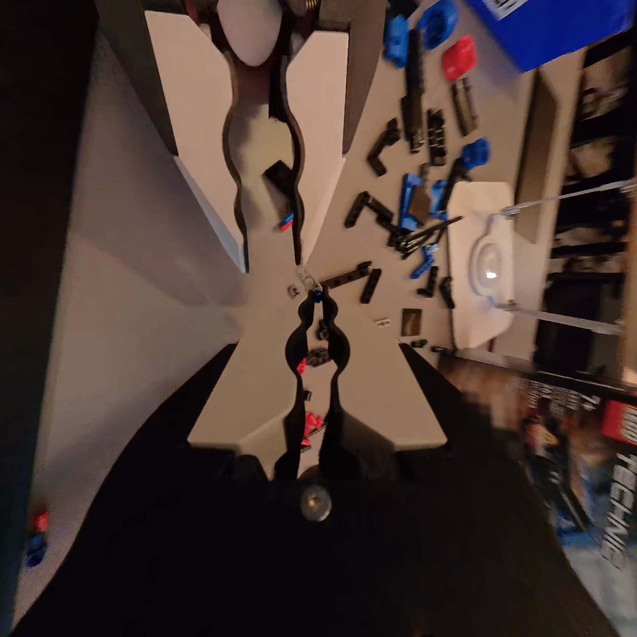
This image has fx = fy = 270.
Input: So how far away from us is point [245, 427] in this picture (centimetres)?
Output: around 6.7 centimetres
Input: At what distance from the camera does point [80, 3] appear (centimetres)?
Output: around 13.4 centimetres
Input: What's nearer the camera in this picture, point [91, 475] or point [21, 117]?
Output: point [21, 117]
